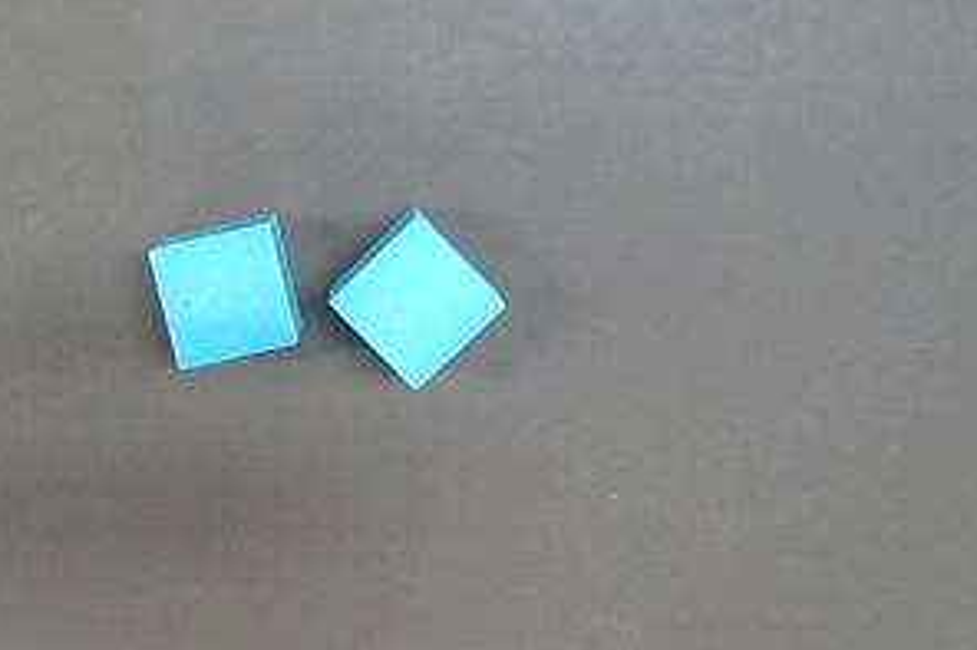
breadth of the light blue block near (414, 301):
6.5cm
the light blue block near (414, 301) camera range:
60.9cm
